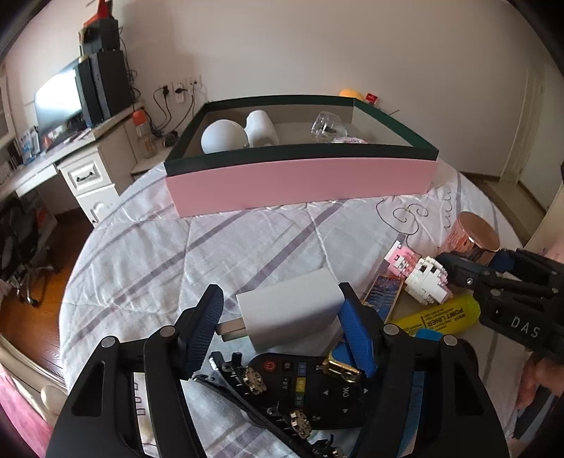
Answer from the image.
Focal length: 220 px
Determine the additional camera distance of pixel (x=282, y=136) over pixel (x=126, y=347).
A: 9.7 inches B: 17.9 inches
A
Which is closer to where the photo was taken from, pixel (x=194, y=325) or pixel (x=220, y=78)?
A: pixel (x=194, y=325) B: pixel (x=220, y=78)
A
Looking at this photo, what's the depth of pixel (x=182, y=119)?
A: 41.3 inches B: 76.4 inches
A
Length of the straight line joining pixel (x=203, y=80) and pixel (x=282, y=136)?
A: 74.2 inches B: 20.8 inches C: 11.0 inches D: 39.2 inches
D
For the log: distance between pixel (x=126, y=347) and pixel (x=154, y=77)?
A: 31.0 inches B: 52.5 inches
B
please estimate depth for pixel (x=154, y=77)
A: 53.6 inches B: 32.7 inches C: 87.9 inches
B
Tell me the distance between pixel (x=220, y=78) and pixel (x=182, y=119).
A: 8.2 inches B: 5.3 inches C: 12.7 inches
C
